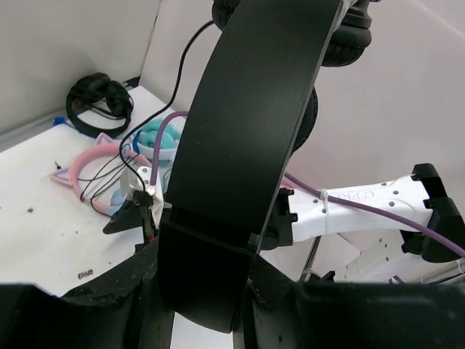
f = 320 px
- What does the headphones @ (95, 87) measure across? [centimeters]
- 16.5 cm wide.
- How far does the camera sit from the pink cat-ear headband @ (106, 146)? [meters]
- 0.741 m.
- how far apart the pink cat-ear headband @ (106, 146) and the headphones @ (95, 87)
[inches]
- I get 7.0 in.
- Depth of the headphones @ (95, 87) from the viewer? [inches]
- Looks like 31.6 in.
